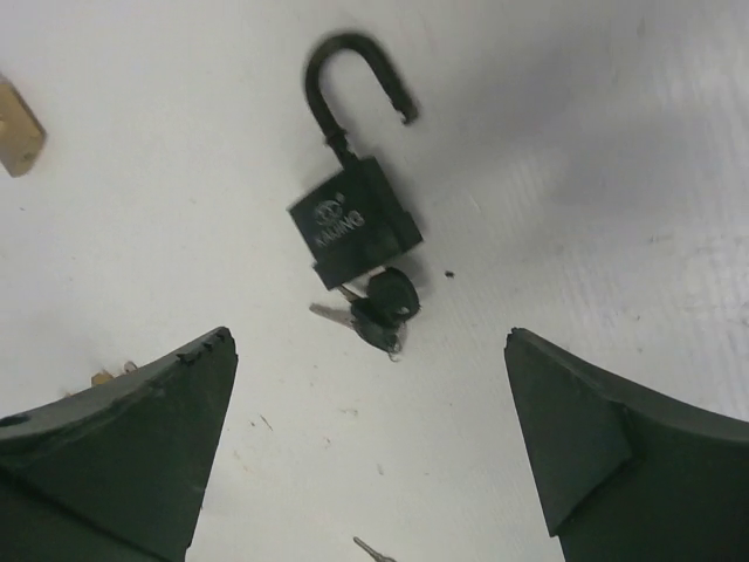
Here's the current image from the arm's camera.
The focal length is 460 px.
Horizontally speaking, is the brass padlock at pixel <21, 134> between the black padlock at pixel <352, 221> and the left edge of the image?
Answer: Yes
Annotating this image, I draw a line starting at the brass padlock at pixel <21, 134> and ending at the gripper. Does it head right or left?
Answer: Right
